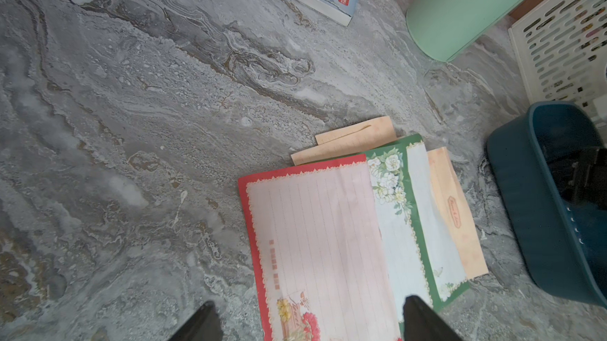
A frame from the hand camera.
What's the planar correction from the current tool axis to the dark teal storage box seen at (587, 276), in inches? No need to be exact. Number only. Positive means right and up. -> (11, -4)
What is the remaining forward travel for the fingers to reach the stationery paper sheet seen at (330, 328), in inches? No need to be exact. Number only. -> 3
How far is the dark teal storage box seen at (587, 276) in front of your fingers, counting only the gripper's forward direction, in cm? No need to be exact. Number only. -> 11
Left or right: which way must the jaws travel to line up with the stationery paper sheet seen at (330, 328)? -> right
